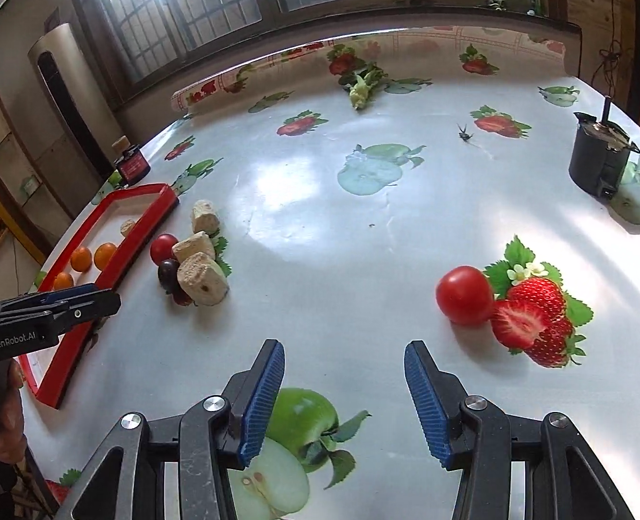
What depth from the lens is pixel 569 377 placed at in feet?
0.354

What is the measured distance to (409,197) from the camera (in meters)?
0.230

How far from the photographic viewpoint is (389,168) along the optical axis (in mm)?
263

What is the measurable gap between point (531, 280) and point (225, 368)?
0.674 ft

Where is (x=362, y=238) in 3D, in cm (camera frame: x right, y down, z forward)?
(3.1, -1.6, 21.4)

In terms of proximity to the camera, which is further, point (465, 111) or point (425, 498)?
point (465, 111)

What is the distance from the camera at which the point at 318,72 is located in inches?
20.63

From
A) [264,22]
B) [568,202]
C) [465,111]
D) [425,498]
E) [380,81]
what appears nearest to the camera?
[425,498]

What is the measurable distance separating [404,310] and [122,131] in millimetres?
2453

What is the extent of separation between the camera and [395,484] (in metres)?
0.108

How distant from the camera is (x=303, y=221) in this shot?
0.245 meters

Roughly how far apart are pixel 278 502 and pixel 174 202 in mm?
331

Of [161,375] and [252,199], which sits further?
[252,199]

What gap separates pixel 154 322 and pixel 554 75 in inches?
28.42

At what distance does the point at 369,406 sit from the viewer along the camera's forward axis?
13.8cm

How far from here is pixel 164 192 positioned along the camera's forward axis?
0.312m

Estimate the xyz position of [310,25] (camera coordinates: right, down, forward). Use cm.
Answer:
(-6.7, -104.8, 101.5)
